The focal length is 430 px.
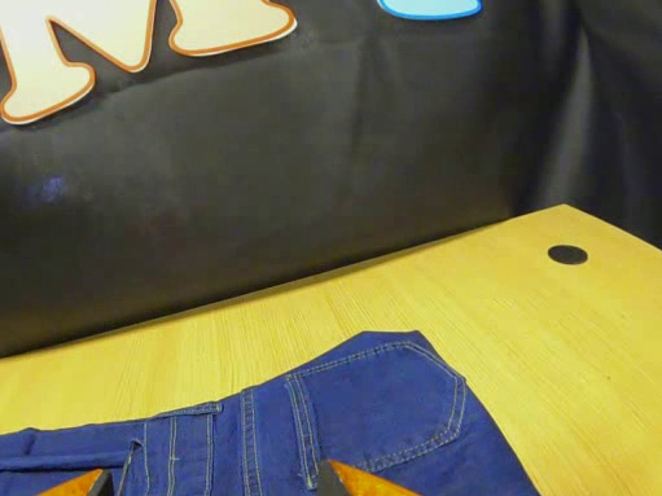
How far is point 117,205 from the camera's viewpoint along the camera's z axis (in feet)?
1.44

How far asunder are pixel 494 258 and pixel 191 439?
0.43 m

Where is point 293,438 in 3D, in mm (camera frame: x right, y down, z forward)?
(-18, 139, 242)

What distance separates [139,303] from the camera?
0.50m

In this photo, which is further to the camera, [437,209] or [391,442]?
[437,209]

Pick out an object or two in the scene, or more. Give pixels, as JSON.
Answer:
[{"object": "yellow wooden table", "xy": [661, 381]}]

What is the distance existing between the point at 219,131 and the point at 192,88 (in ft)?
0.22

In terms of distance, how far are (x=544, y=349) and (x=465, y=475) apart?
0.653ft

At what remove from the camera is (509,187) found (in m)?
0.60

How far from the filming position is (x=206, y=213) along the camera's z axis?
18.85 inches

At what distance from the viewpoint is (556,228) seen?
0.57 meters

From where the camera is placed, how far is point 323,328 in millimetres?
441

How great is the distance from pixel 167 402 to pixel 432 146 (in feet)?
1.56

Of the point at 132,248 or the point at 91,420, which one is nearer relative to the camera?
the point at 91,420

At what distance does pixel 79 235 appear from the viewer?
43.6 cm

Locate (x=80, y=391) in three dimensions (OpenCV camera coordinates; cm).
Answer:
(-28.2, 18.7, 38.3)

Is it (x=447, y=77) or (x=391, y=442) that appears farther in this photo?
(x=447, y=77)

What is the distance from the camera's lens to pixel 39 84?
1.172ft
